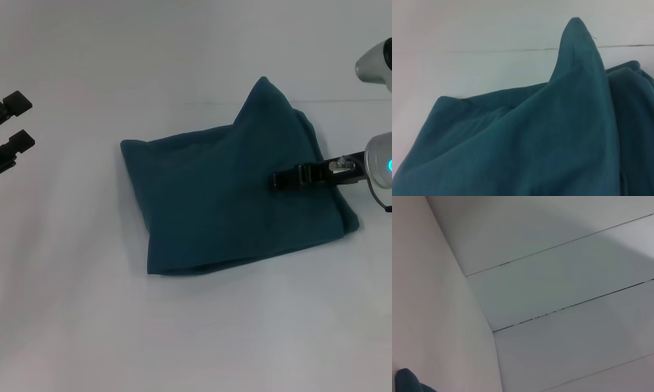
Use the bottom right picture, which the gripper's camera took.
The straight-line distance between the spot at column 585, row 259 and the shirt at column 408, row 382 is 0.93 m.
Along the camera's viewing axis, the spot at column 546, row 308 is 1.25 m out.
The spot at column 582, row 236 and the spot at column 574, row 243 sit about 0.04 m from each other.
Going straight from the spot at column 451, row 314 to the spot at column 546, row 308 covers 0.66 m.
